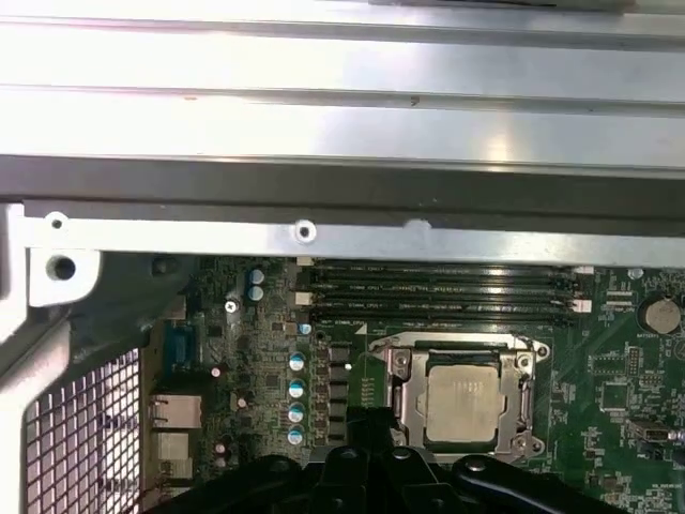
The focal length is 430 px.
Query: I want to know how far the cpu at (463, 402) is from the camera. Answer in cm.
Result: about 23.6 cm
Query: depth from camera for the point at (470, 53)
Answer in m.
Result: about 0.259 m
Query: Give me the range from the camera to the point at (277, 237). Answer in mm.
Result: about 87 mm
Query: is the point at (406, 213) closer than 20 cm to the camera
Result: yes
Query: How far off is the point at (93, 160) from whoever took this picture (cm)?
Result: about 8.3 cm
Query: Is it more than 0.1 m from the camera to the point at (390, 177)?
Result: no
